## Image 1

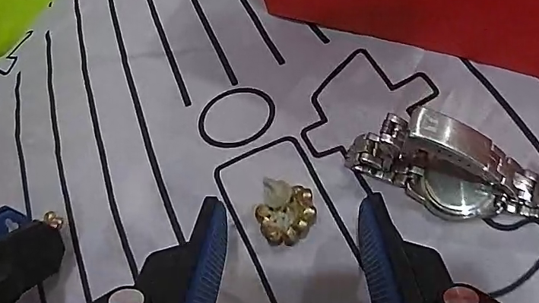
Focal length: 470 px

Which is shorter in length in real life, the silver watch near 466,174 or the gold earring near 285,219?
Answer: gold earring
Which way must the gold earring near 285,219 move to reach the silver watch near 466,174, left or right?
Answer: right
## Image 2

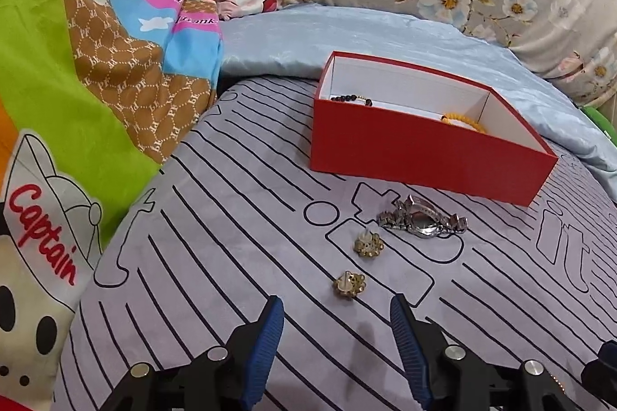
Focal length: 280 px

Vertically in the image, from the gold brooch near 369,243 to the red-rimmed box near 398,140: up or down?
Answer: up
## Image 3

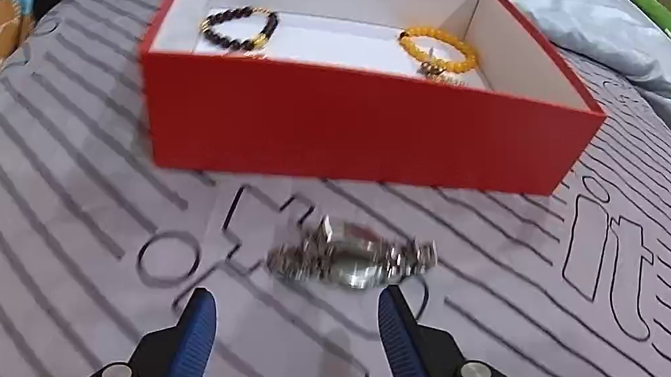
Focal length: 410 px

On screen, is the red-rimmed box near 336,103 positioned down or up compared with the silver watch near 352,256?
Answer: up
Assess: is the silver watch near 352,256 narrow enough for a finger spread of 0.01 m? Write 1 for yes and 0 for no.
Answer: 0
